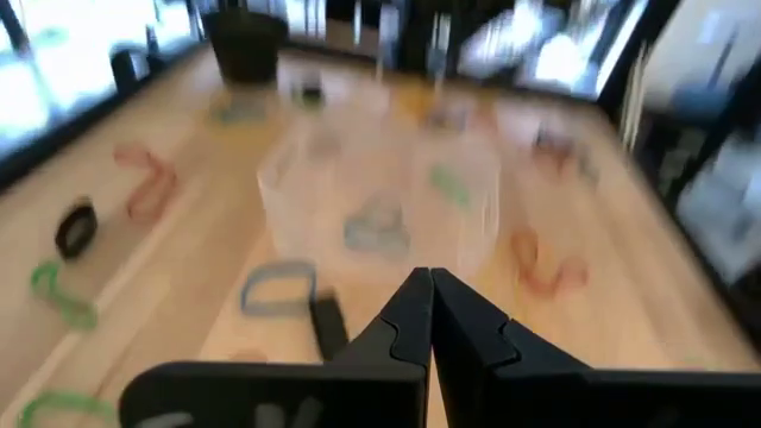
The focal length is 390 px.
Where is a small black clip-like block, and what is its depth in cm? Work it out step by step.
Location: (77, 226)
Opposite edges: (62, 256), (92, 204)
Size in pixels = √((92 − 62)² + (256 − 204)²) = 60 px
Physical size ≈ 5.2 cm
Distance = focal length × physical size ÷ size in pixels = 390 × 5.2 ÷ 60 = 33.8 cm
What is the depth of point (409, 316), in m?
0.074
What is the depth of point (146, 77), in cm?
53.8
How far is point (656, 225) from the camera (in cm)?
46.2
